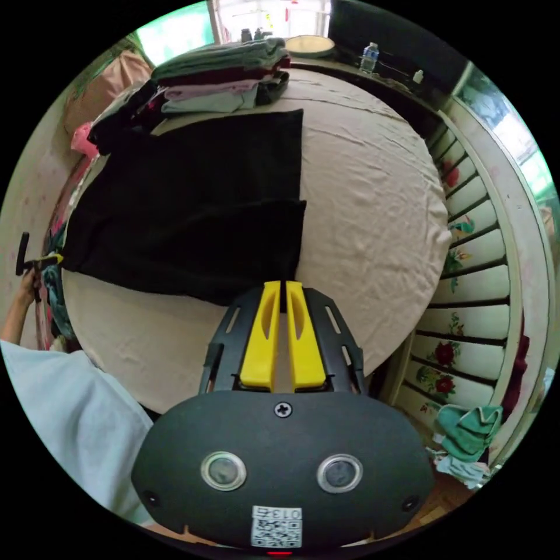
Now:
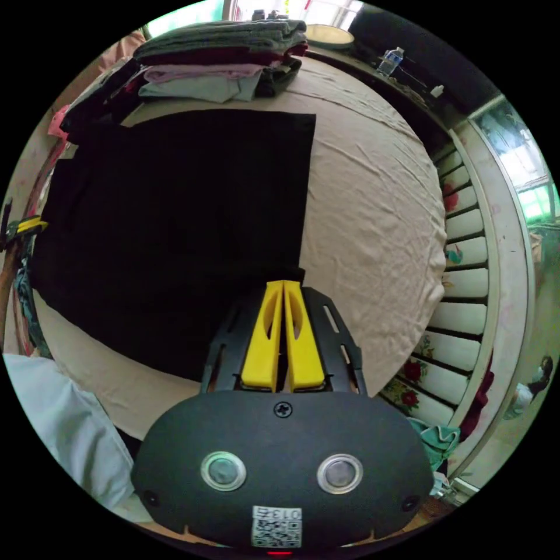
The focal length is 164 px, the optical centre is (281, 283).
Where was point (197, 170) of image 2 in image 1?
[218, 154]
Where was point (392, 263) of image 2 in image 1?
[388, 206]
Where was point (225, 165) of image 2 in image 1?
[239, 149]
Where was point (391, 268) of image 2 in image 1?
[387, 209]
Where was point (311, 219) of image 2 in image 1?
[308, 175]
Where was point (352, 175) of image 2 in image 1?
[339, 146]
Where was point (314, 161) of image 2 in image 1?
[306, 140]
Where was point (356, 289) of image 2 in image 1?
[355, 223]
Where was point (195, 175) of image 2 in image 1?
[217, 158]
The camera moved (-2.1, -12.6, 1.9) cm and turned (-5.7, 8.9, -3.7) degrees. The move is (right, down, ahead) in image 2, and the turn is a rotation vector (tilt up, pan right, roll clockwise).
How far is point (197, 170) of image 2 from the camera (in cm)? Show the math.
Match in image 1: (218, 154)
Lens distortion: too large to triangulate
Depth by eye ~ 19.2 cm
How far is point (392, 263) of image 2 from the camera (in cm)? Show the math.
Match in image 1: (388, 206)
Lens distortion: too large to triangulate
Depth by eye ~ 24.6 cm
